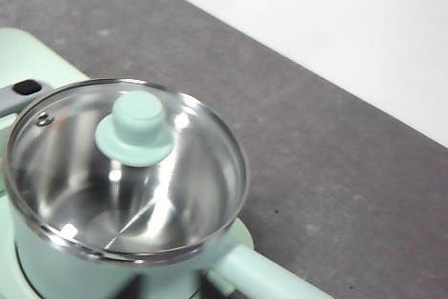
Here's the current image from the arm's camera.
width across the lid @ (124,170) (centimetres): 15.5
